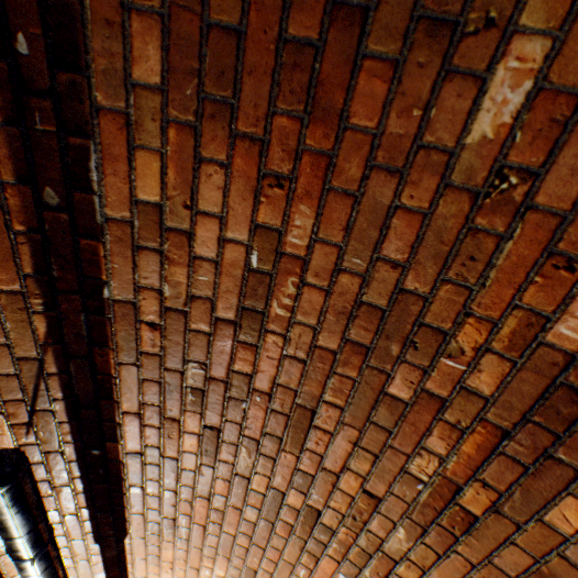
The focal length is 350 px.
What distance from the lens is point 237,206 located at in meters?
1.03

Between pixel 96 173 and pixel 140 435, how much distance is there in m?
1.25

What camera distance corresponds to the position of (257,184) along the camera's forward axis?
99cm

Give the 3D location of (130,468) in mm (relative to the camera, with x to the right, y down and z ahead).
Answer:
(-832, 934, 1810)

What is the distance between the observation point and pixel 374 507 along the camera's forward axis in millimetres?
1536

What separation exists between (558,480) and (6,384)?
195 centimetres

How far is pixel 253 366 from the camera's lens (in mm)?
1369

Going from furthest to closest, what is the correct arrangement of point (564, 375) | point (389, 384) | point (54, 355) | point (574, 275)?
point (54, 355), point (389, 384), point (564, 375), point (574, 275)

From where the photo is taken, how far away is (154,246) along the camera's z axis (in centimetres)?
112

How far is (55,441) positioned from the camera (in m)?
1.62

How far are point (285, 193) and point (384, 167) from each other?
10.7 inches

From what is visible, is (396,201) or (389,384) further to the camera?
(389,384)

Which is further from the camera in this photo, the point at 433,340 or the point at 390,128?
the point at 433,340

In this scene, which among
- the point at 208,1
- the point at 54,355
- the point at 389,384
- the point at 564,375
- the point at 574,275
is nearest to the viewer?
the point at 208,1

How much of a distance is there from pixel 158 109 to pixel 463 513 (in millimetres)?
1655

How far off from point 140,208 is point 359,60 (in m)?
0.72

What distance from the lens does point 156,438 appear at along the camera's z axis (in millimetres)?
1679

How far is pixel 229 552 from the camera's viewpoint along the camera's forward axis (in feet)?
7.28

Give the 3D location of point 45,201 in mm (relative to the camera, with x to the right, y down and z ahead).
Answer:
(-733, -263, 1012)

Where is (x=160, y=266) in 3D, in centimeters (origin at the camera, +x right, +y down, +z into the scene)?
(-43, -8, 116)

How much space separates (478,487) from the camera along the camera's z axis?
1.24 metres

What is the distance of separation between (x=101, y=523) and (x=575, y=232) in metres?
2.68

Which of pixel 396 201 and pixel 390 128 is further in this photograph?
pixel 396 201
